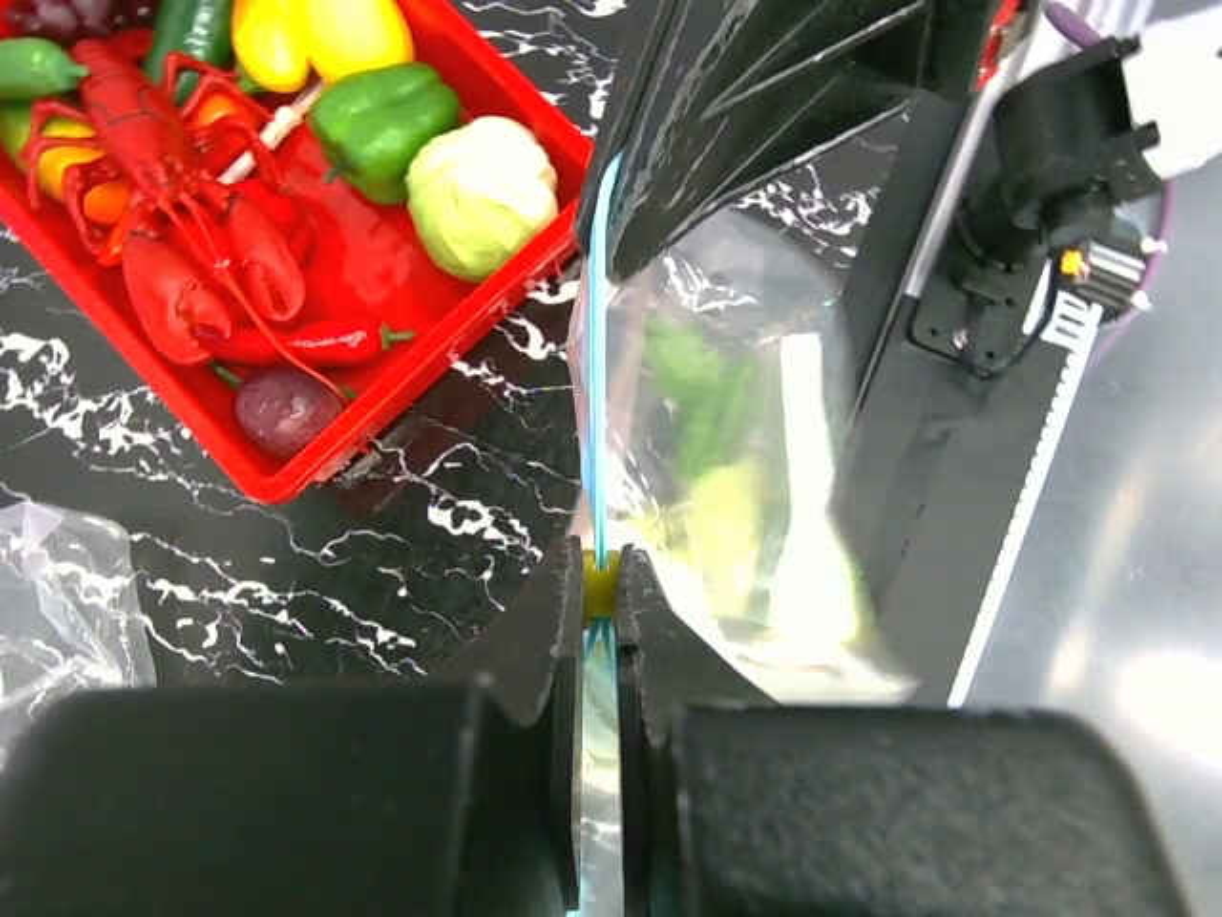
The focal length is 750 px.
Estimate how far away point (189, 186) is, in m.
0.444
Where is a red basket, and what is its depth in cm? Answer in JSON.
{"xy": [375, 268], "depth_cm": 52.0}
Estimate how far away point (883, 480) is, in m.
0.497
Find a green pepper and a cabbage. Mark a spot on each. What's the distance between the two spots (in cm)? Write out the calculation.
Green pepper: at (375, 119), depth ≈ 46.0 cm
Cabbage: at (482, 182), depth ≈ 43.0 cm
Offset across the image ≈ 8.9 cm
Depth offset = 46.0 - 43.0 = 3.0 cm
Straight-line distance = sqrt(offset across the image^2 + depth offset^2) = sqrt(8.9^2 + 3.0^2) = 9.4 cm
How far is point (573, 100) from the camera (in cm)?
53.7
